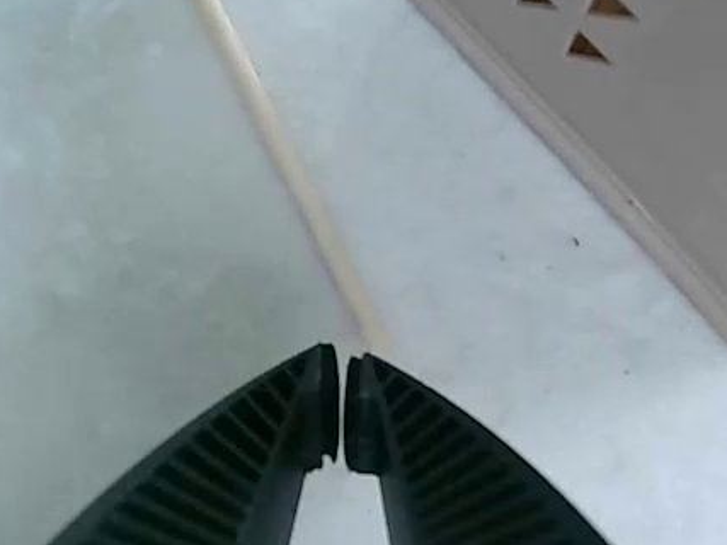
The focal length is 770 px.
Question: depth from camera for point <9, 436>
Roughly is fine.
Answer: Looks like 17 cm.

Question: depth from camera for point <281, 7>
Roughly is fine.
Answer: Looks like 20 cm.

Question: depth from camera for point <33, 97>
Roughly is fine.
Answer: Looks like 19 cm.

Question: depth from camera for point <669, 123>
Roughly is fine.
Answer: Looks like 15 cm.

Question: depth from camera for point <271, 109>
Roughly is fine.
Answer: Looks like 19 cm.

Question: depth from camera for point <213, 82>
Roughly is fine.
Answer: Looks like 19 cm.

